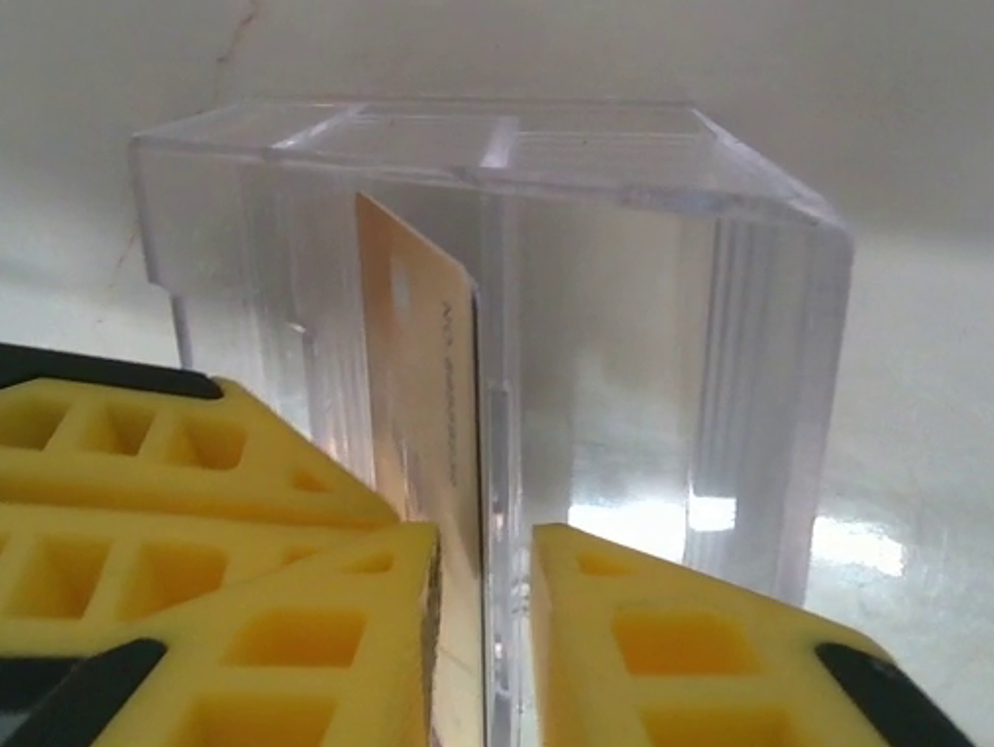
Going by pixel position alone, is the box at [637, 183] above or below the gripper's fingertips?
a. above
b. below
a.
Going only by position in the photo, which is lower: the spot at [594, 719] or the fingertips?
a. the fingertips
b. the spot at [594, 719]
b.
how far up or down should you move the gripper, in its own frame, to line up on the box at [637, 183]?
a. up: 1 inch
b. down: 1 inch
a.
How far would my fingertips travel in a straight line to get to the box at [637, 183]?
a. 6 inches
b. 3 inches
b.
